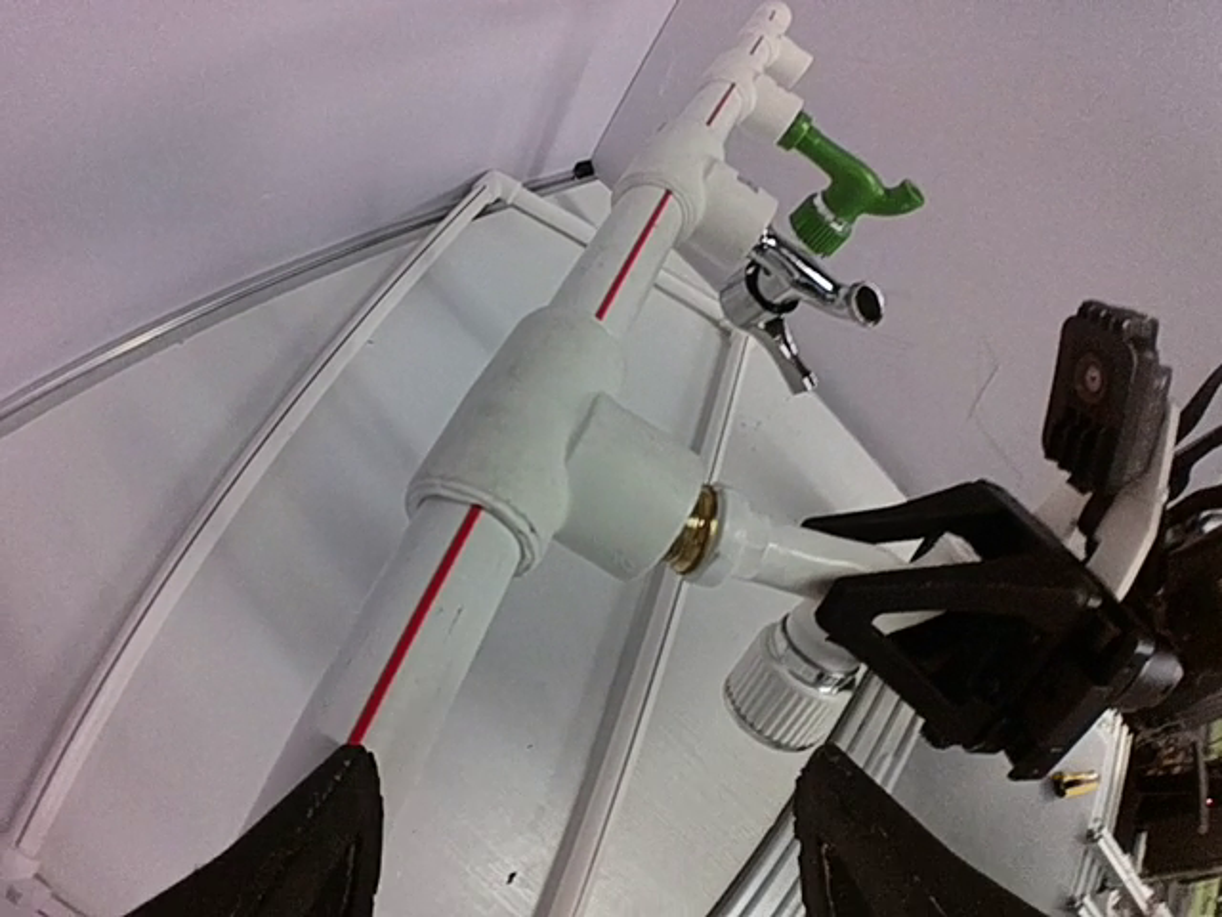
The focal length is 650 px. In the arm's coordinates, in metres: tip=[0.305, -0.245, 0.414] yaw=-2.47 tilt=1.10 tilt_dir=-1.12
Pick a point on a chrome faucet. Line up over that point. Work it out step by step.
Chrome faucet: at (799, 277)
Where the gripper would land: (372, 814)
Offset right in the image ~ 0.118 m
Offset up in the image ~ 0.216 m
Image right, in the arm's axes = (cos(yaw), sin(yaw)) = (cos(-2.47), sin(-2.47)) = (-0.783, -0.622)
Image up, in the arm's axes = (-sin(yaw), cos(yaw)) = (0.622, -0.783)
Move = offset right * image right + offset up * image up = 0.118 * (-0.783, -0.622) + 0.216 * (0.622, -0.783) = (0.042, -0.243) m
Goal = tip + move = (0.305, -0.245) + (0.042, -0.243) = (0.347, -0.488) m
Distance to move = sqrt(0.042**2 + (-0.243)**2) = 0.247 m
Lined up already (within 0.02 m)? 0.247 >= 0.02, so no
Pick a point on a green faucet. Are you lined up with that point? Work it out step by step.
Green faucet: at (825, 218)
Where the gripper would land: (372, 814)
Offset right in the image ~ 0.193 m
Offset up in the image ~ 0.341 m
Image right, in the arm's axes = (cos(yaw), sin(yaw)) = (cos(-2.47), sin(-2.47)) = (-0.783, -0.622)
Image up, in the arm's axes = (-sin(yaw), cos(yaw)) = (0.622, -0.783)
Move = offset right * image right + offset up * image up = 0.193 * (-0.783, -0.622) + 0.341 * (0.622, -0.783) = (0.061, -0.387) m
Goal = tip + move = (0.305, -0.245) + (0.061, -0.387) = (0.366, -0.632) m
Distance to move = sqrt(0.061**2 + (-0.387)**2) = 0.392 m
Lined up (within 0.02 m)? 0.392 >= 0.02, so no
